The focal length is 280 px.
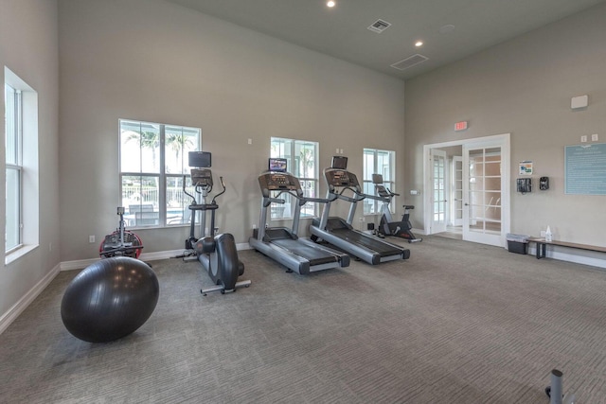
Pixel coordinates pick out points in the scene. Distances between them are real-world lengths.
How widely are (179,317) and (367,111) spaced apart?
6.93 meters

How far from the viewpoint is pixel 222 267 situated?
3559 mm

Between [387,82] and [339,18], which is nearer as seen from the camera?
[339,18]

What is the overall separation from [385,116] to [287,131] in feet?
11.2

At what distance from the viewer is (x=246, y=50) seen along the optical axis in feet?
19.5

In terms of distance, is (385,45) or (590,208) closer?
(590,208)

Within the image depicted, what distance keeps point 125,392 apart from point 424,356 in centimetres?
226

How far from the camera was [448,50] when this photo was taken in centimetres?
666

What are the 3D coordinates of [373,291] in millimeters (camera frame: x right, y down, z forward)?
(944, 1204, 3695)

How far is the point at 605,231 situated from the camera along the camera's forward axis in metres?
4.90

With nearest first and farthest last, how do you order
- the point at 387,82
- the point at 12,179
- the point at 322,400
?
the point at 322,400, the point at 12,179, the point at 387,82

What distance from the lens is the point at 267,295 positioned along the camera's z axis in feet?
11.6

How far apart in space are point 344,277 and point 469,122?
546 centimetres

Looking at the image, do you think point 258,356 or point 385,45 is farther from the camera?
point 385,45

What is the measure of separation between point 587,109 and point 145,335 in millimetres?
7766

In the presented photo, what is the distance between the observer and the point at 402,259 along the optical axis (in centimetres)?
525

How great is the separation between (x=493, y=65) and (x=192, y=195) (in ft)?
24.1

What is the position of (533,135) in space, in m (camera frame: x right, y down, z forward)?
(4.86, -1.40, 5.82)

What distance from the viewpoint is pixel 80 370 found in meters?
2.09

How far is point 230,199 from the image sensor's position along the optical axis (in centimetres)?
583

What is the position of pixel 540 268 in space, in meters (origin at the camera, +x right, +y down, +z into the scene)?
(4.12, 1.15, 4.80)

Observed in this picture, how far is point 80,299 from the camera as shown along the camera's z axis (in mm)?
2260

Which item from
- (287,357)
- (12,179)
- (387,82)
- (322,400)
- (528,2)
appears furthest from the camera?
(387,82)
